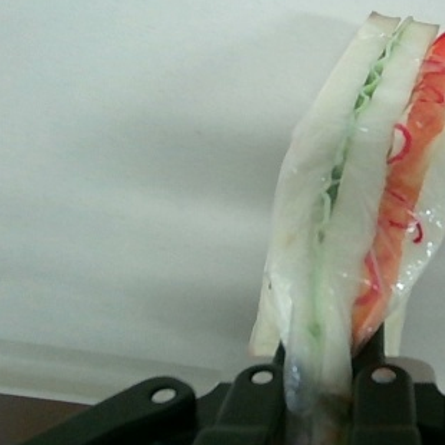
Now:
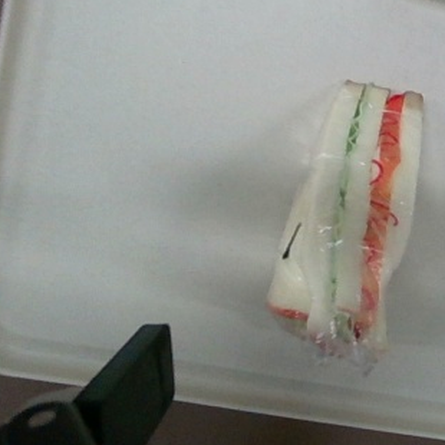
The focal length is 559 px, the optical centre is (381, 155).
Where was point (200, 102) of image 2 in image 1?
[168, 19]
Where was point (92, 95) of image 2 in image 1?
[17, 7]
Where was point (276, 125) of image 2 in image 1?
[272, 51]
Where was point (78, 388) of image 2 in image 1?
[17, 397]
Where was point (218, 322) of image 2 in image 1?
[200, 312]
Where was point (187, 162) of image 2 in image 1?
[152, 102]
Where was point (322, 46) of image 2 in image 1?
out of view
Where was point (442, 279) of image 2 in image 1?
out of view
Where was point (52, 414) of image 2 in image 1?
on the gripper
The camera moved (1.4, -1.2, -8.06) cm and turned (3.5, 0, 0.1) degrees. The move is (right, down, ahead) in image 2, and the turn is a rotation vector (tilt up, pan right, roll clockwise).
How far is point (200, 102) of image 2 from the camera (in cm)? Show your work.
Same point in image 1: (168, 19)
Lens distortion: small
Corrected for the turn = (168, 19) rotated by (-3.5, 0, -0.1) degrees = (171, 55)
Shift in y = 55 - 102 = -47 px
Pixels from centre = 55 - 155 = -100 px
Depth = (focal length × move down - pixels from centre × move ahead) / shift = (559 × (-1.2) - (-100) × (-8.06)) / (-47) = (-670.8 - 806) / (-47) = -1476.8 / (-47) = 31.4 cm
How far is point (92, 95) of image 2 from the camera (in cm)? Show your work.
Same point in image 1: (17, 7)
Lens distortion: small
Corrected for the turn = (17, 7) rotated by (-3.5, 0, -0.1) degrees = (22, 44)
Shift in x = 22 - 92 = -70 px
Pixels from centre = 22 - 381 = -359 px
Depth = (focal length × move right - pixels from centre × move ahead) / shift = (559 × 1.4 - (-359) × (-8.06)) / (-70) = (782.6 - 2893.54) / (-70) = -2110.94 / (-70) = 30.2 cm
